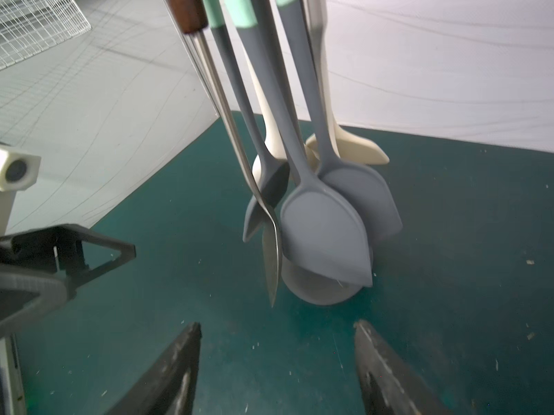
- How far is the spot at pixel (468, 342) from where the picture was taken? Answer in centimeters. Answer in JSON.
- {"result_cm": 25.3}
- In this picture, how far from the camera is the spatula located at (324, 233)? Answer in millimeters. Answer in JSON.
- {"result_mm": 225}
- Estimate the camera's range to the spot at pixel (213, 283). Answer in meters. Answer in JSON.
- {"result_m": 0.385}
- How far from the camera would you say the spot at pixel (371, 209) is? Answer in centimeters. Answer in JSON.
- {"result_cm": 23.2}
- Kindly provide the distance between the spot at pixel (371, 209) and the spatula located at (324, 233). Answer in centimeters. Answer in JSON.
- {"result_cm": 5.2}
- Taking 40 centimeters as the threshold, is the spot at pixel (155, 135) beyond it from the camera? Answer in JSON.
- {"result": true}
